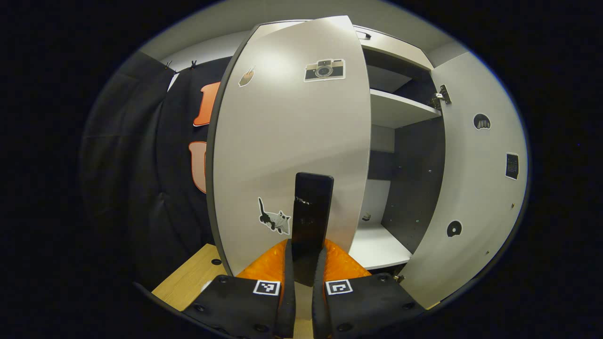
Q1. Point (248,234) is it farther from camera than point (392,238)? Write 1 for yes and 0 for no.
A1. 0

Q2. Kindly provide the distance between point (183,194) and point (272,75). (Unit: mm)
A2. About 857 mm

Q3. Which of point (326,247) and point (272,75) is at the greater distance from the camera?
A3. Point (272,75)

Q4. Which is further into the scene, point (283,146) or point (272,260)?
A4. Point (283,146)

